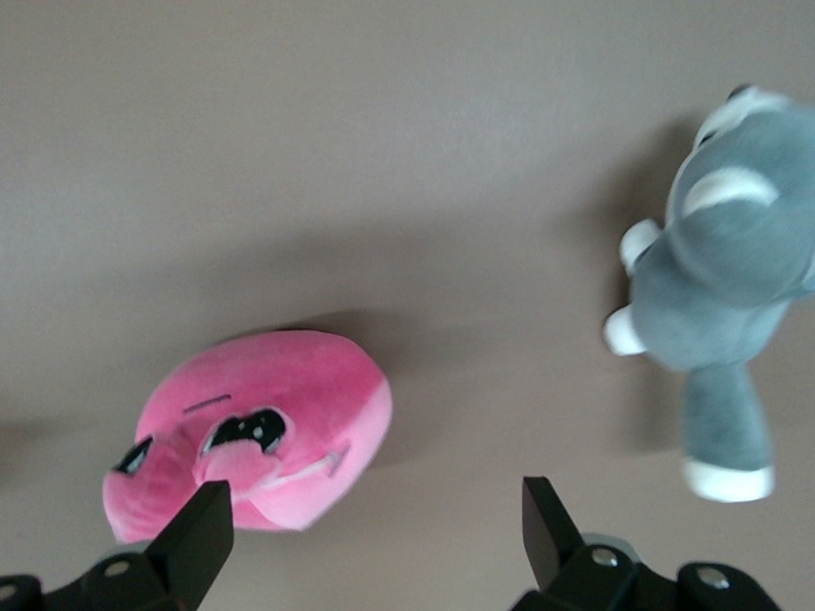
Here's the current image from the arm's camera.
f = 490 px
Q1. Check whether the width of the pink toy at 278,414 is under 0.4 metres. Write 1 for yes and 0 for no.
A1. 1

